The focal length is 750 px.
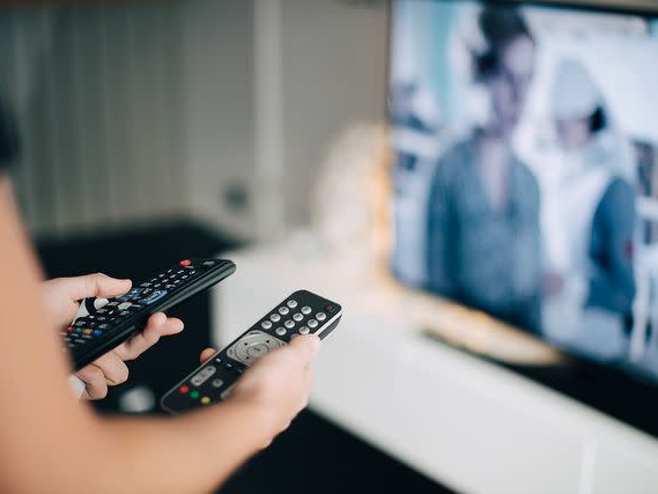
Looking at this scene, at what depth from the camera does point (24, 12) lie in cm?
239

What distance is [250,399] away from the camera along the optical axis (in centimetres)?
50

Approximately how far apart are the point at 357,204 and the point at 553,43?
2.19ft

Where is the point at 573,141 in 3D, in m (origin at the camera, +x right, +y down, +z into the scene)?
(0.39, -0.17, 1.21)

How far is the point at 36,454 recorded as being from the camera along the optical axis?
1.19 ft

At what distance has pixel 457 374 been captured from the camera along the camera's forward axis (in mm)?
1347

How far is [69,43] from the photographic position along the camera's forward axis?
248 cm

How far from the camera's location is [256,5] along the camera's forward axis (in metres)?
2.28

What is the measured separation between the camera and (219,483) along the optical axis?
48cm

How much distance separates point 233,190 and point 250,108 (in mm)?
322

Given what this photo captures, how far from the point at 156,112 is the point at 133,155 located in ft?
0.57

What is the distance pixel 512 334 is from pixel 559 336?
10 cm

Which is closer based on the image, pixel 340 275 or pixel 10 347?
pixel 10 347

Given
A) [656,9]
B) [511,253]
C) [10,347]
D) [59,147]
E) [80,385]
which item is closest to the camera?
[10,347]

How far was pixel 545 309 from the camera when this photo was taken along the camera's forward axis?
1.33 metres

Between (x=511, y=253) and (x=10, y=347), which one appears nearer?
(x=10, y=347)

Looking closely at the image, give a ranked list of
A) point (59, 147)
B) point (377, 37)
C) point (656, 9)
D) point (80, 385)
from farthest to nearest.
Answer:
point (59, 147) > point (377, 37) > point (656, 9) > point (80, 385)

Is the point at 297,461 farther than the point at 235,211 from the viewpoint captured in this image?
No

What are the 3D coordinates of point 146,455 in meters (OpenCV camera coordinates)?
(-0.10, 0.11, 0.41)

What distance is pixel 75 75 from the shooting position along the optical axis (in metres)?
2.52

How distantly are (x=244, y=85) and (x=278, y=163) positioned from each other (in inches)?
10.7

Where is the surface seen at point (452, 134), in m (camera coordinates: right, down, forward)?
(0.23, -0.21, 1.40)

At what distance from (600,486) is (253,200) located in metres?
1.64
